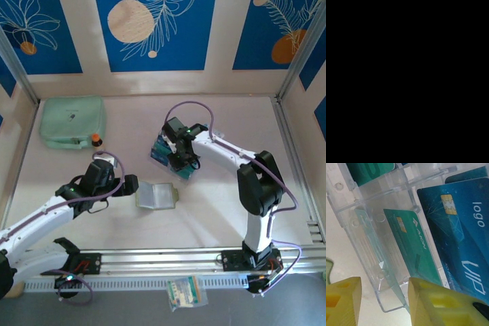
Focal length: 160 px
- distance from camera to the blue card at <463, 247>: 0.087 m
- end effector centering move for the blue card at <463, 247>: 0.041 m right, then 0.023 m up
